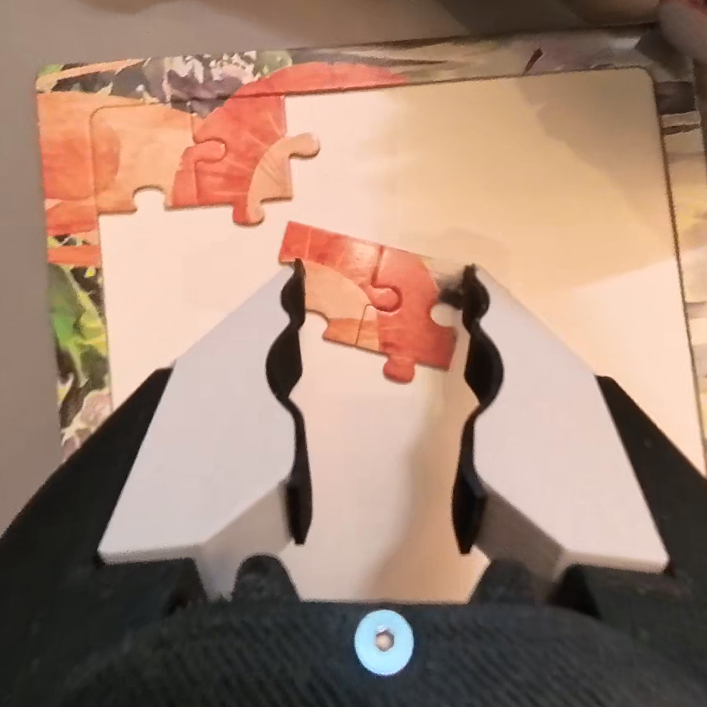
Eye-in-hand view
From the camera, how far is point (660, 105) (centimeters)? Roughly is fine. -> 15
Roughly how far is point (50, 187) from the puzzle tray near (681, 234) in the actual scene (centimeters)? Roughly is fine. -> 21
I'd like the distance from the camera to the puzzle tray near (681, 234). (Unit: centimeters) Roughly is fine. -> 15
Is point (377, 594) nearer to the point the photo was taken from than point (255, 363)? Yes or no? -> no
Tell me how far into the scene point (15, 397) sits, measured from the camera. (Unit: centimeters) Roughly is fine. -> 16
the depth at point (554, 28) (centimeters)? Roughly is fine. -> 15
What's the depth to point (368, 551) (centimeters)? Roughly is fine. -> 16
